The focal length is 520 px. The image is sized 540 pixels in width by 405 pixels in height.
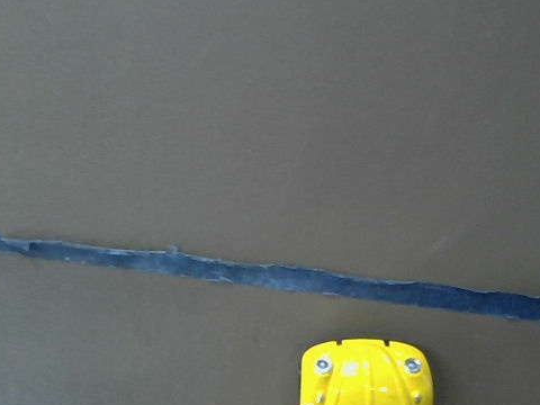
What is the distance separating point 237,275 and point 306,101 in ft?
0.225

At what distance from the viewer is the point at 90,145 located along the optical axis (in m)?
0.189

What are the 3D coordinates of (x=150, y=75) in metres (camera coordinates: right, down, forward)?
(-0.042, -0.044, 0.184)

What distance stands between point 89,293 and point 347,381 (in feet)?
0.336

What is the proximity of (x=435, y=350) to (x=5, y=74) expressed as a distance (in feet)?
0.618

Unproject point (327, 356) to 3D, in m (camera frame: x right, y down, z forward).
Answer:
(0.021, 0.055, 0.186)

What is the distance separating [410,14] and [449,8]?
0.043ft

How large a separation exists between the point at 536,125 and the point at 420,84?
0.043 metres

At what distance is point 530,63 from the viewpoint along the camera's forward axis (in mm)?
180

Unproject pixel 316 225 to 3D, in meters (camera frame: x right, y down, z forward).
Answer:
(0.017, 0.009, 0.193)

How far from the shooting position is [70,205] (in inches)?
7.63

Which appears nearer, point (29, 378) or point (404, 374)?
point (404, 374)

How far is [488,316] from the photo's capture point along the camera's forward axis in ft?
0.649

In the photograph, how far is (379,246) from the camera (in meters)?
0.194

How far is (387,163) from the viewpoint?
0.188 metres

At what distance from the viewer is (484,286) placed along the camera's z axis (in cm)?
19.6

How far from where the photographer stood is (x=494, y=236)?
19.2 centimetres

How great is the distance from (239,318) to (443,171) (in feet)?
0.306

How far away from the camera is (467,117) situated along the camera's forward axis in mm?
184
